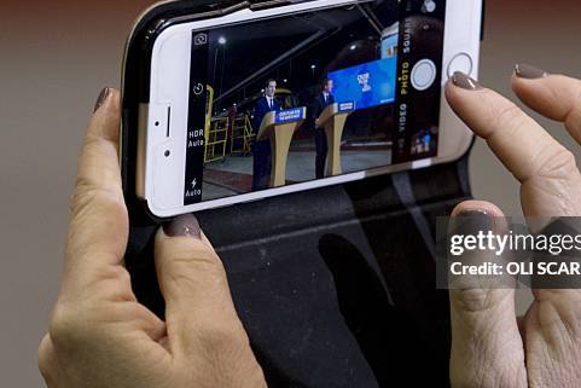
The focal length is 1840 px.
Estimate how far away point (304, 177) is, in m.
0.692
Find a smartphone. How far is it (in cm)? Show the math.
Pixel: (306, 91)
Endpoints: (137, 144), (477, 38)
Size in the image = √((477 − 137)² + (144 − 38)²) = 356 px
Actual size ≈ 13.1 cm
Distance = focal length × actual size ÷ size in the image = 1840 × 13.1 ÷ 356 = 67.7 cm
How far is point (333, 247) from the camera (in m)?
0.702
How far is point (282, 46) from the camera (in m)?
0.665
